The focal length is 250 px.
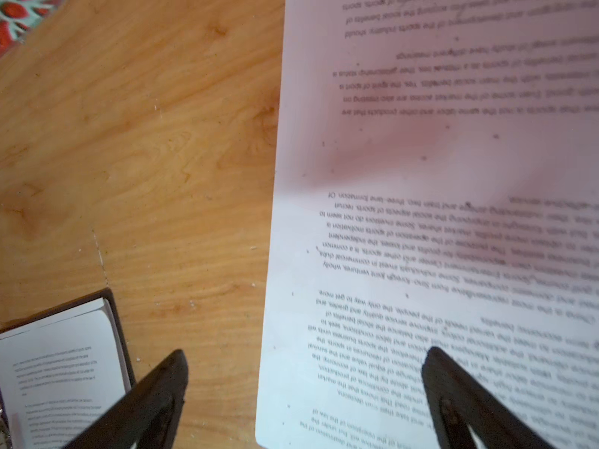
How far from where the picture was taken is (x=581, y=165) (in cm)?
10.1

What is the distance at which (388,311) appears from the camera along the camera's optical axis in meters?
0.138

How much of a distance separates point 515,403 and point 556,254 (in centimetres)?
7.0

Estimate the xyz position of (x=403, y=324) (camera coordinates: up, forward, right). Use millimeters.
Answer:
(-50, 136, 56)

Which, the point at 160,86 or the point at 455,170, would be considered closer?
the point at 455,170

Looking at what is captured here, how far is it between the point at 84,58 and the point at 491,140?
314 millimetres

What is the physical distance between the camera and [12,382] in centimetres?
31.8

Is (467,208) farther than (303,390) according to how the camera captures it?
No

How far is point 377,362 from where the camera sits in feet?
0.469

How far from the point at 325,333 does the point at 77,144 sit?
0.877 ft

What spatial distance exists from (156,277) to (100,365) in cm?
11.1

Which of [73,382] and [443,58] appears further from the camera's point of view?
[73,382]

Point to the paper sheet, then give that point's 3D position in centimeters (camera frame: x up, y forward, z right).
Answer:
[501,155], at (3.0, 11.2, 9.4)

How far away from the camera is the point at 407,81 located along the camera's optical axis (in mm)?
125

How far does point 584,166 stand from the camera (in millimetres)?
101

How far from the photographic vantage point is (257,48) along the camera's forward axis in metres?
0.156

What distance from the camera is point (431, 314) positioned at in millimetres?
130

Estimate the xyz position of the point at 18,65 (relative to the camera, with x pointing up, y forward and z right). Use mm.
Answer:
(154, 264, -288)
